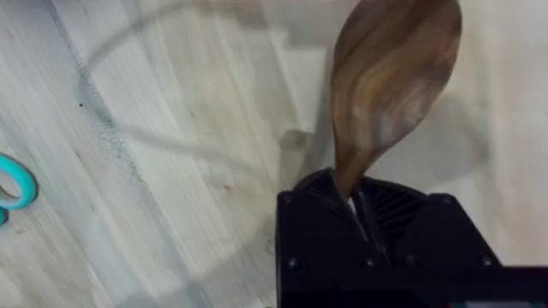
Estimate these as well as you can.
depth of the point at <223, 280>
(in cm)
29.2 cm
Let me know the depth of the point at <135, 150>. (in cm)
25.4 cm
Say the depth of the point at <174, 174>. (in cm)
26.0 cm
Work out how far the point at <453, 79> is from the camera's viewpoint. (in cm)
22.7 cm
Depth of the point at <218, 251> from the viewer? (in cm)
28.2 cm
Straight-line distance, the point at <307, 72> to the point at <223, 280>? (in cm)
20.2 cm
Estimate the distance between the camera and the point at <411, 163>. (in cm)
25.0 cm
Where along the depth axis is the point at <307, 72>, counting from the camera? (in cm)
23.0 cm
